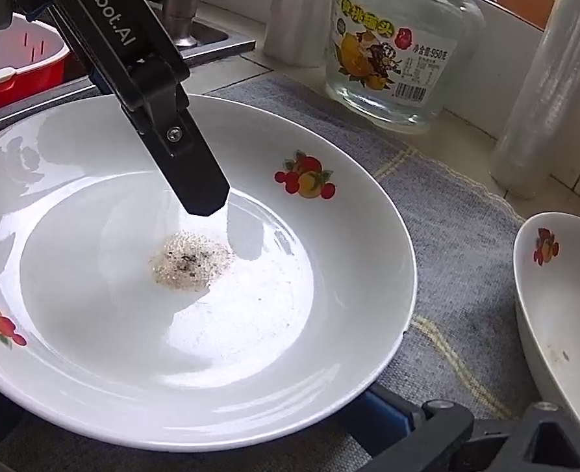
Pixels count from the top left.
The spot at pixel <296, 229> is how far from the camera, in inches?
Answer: 8.8
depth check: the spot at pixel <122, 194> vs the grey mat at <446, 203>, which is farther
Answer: grey mat at <446, 203>
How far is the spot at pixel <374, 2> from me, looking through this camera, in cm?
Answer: 30.4
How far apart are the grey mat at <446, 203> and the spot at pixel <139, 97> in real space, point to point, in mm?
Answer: 218
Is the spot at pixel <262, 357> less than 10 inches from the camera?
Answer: yes
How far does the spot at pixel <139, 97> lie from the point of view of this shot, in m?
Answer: 0.120
